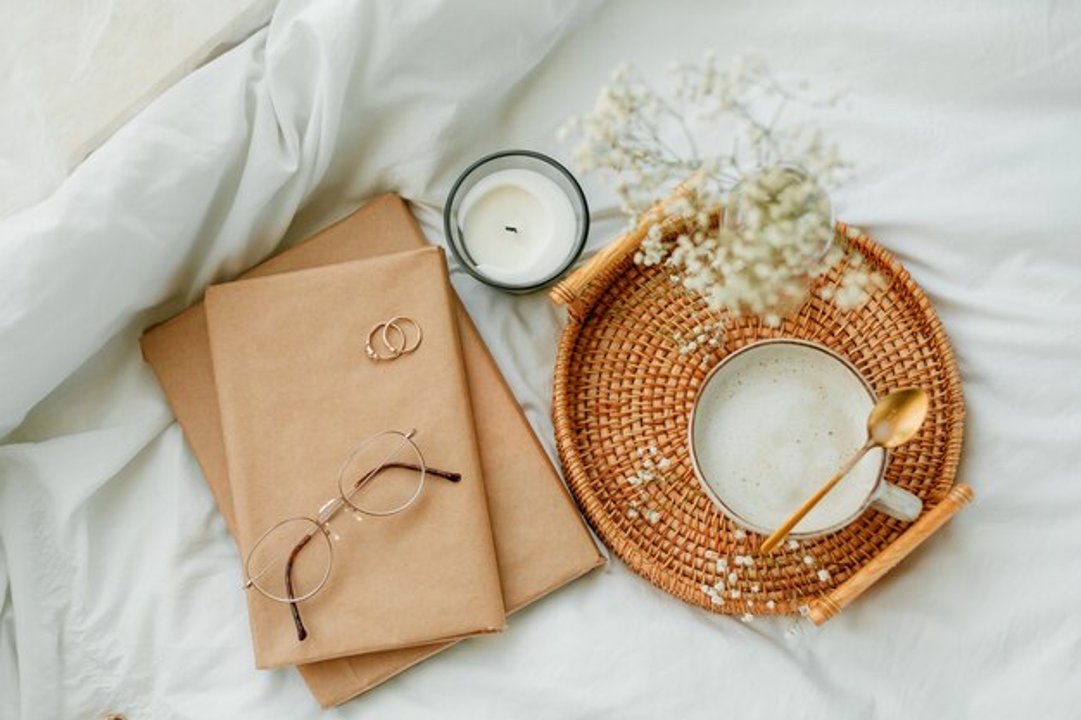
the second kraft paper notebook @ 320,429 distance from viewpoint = 36 inches
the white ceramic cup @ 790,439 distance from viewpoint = 34 inches
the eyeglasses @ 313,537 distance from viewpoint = 35 inches
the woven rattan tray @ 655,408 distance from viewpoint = 36 inches
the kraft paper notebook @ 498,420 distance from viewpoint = 36 inches
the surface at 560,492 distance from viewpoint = 36 inches
